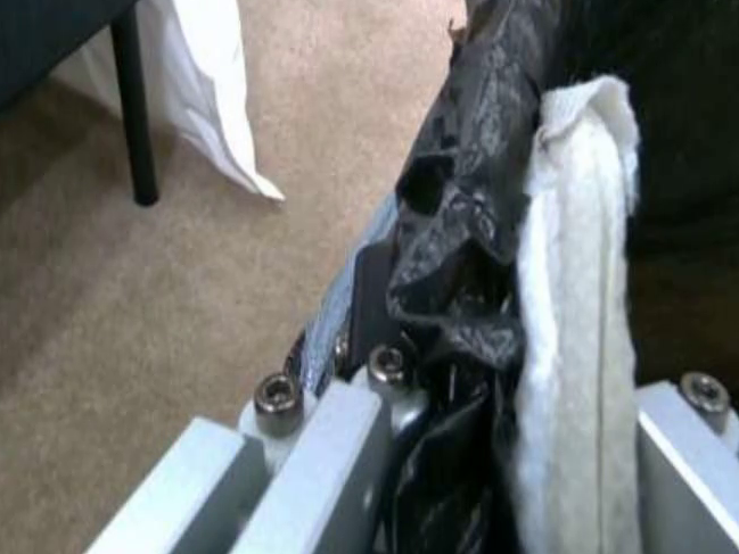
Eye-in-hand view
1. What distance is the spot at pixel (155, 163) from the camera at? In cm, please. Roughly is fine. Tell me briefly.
Close to 67 cm.
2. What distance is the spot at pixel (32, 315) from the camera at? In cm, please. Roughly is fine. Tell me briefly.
Close to 53 cm.
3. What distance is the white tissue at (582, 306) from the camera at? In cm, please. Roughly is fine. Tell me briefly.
Close to 9 cm.
